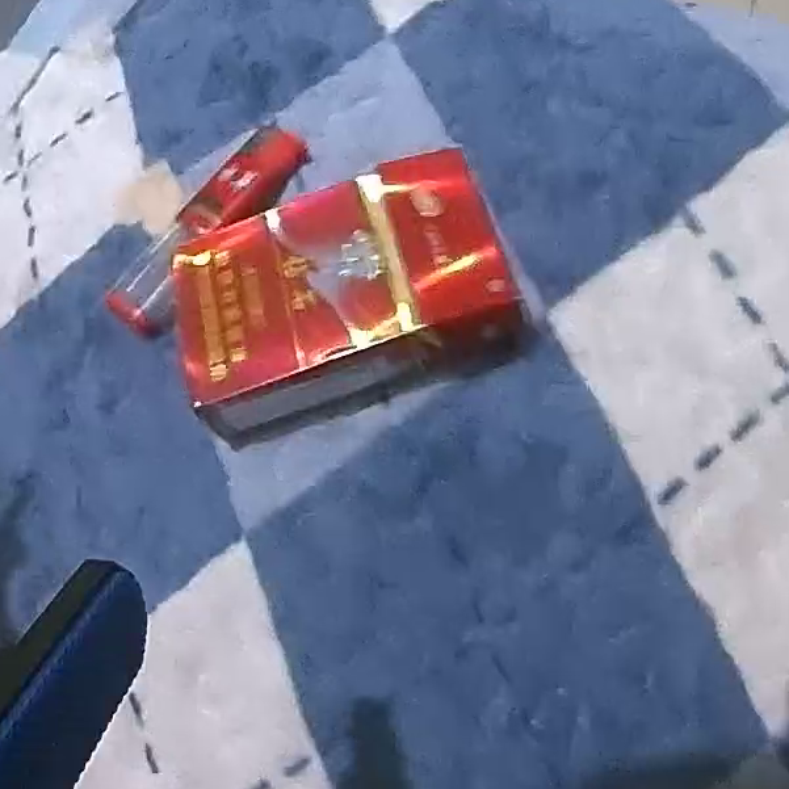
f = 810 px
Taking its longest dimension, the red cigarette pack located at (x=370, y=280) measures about 83mm.
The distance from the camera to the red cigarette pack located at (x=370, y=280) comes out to 192mm.
